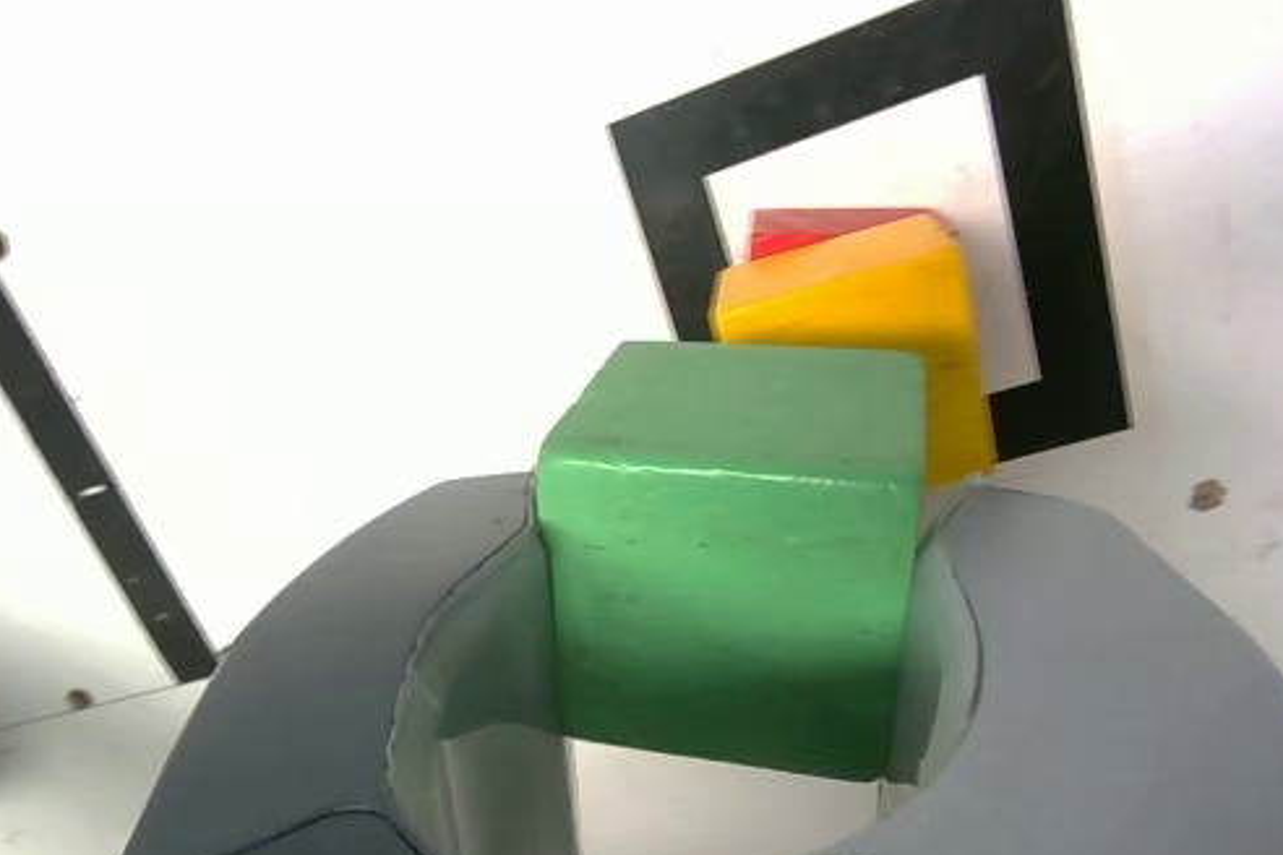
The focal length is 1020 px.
[request] Width across the green cube at column 734, row 556, please. Tell me briefly.
[reply] 0.037m or so.
